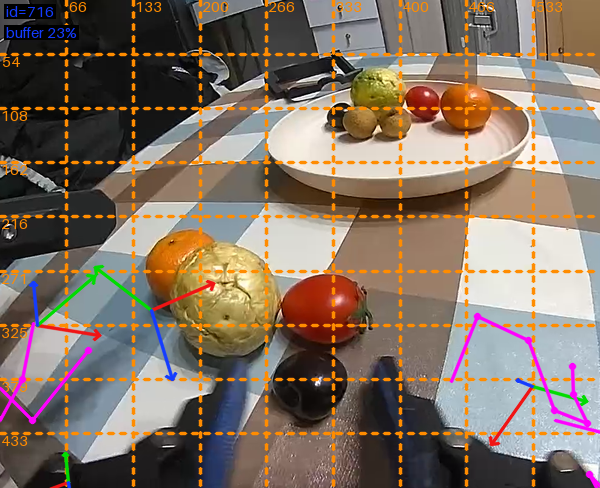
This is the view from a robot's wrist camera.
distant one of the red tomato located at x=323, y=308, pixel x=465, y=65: Pixel x=465, y=65.
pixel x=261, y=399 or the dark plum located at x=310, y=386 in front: The dark plum located at x=310, y=386.
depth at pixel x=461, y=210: 20.1 cm.
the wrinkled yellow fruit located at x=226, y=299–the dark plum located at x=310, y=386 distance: 4.3 cm.
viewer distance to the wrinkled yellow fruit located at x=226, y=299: 13.2 cm.
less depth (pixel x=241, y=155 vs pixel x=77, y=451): Pixel x=77, y=451.
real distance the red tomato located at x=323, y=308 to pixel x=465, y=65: 48.3 cm.
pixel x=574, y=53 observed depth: 161.5 cm.
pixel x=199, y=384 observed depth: 15.1 cm.
